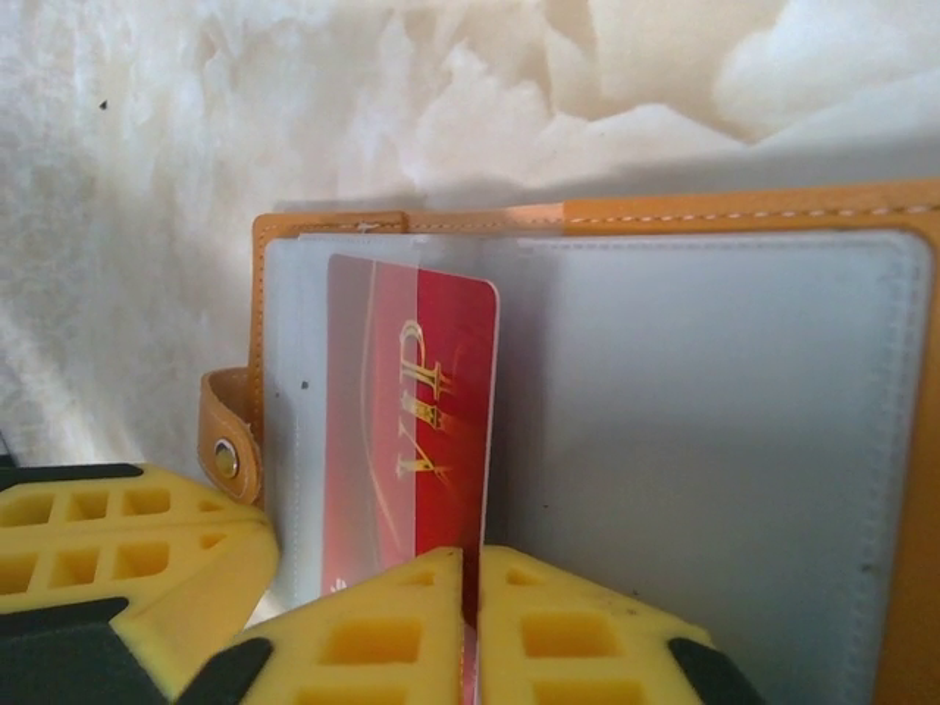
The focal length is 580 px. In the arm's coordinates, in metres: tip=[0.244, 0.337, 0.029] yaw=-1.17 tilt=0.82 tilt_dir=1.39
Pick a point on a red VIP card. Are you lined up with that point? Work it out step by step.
Red VIP card: pixel (413, 331)
Spot straight below the gripper: (520, 555)
Gap right in the picture ~ -0.015 m
Gap up in the picture ~ 0.040 m
Picture right, in the arm's axes = (cos(yaw), sin(yaw)) = (cos(-1.17), sin(-1.17)) = (0.390, -0.921)
Picture up, in the arm's axes = (-sin(yaw), cos(yaw)) = (0.921, 0.390)
Move = gap right * picture right + gap up * picture up = -0.015 * (0.390, -0.921) + 0.040 * (0.921, 0.390) = (0.031, 0.029) m
Goal = tip + move = (0.244, 0.337) + (0.031, 0.029) = (0.275, 0.366) m
Length of the move = sqrt(0.031**2 + 0.029**2) = 0.042 m
Lined up (within 0.02 m)? 0.042 >= 0.02, so no
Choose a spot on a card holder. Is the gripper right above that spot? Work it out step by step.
Card holder: pixel (632, 476)
Spot straight below the gripper: (520, 555)
Gap right in the picture ~ 0.020 m
Gap up in the picture ~ 0.017 m
Picture right, in the arm's axes = (cos(yaw), sin(yaw)) = (cos(-1.17), sin(-1.17)) = (0.390, -0.921)
Picture up, in the arm's axes = (-sin(yaw), cos(yaw)) = (0.921, 0.390)
Move = gap right * picture right + gap up * picture up = 0.020 * (0.390, -0.921) + 0.017 * (0.921, 0.390) = (0.023, -0.012) m
Goal = tip + move = (0.244, 0.337) + (0.023, -0.012) = (0.267, 0.325) m
Length of the move = sqrt(0.023**2 + (-0.012)**2) = 0.026 m
Lined up (within 0.02 m)? 0.026 >= 0.02, so no
